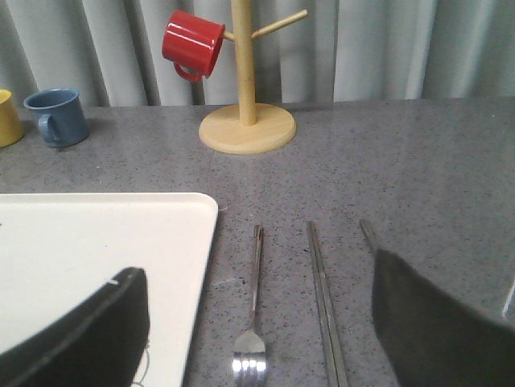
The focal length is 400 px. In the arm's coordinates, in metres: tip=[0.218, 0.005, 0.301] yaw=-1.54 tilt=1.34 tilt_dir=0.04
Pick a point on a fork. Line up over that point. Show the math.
Fork: at (253, 306)
Spot straight below the gripper: below the picture
Gap right in the picture: about -0.023 m
Gap up in the picture: about 0.145 m
Picture right, in the arm's axes = (cos(yaw), sin(yaw)) = (cos(-1.54), sin(-1.54)) = (0.031, -1.000)
Picture up, in the arm's axes = (-sin(yaw), cos(yaw)) = (1.000, 0.031)
Move = gap right * picture right + gap up * picture up = -0.023 * (0.031, -1.000) + 0.145 * (1.000, 0.031) = (0.144, 0.027) m
Target = tip + move = (0.218, 0.005) + (0.144, 0.027) = (0.362, 0.032) m
Length of the move = sqrt(0.144^2 + 0.027^2) = 0.147 m
Already lined up (within 0.02 m)? 0.147 >= 0.02, so no
